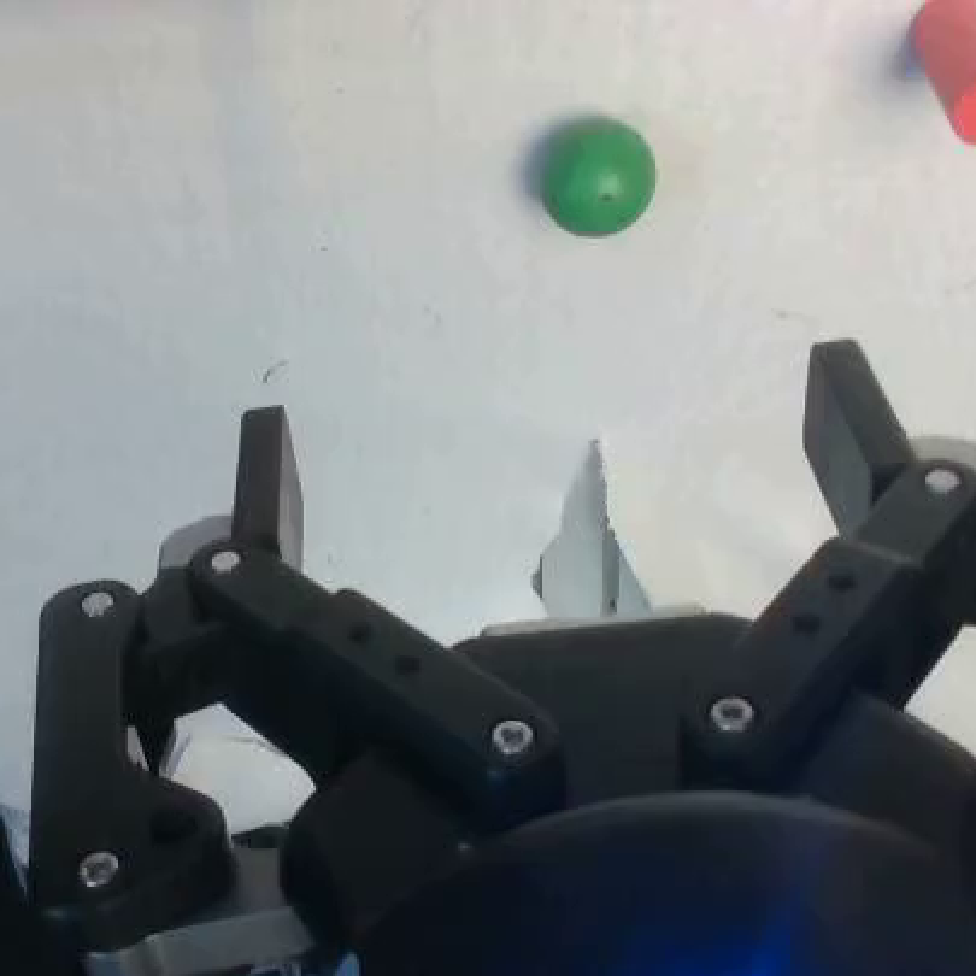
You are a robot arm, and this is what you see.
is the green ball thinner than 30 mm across no
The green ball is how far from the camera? The green ball sits about 549 mm away.
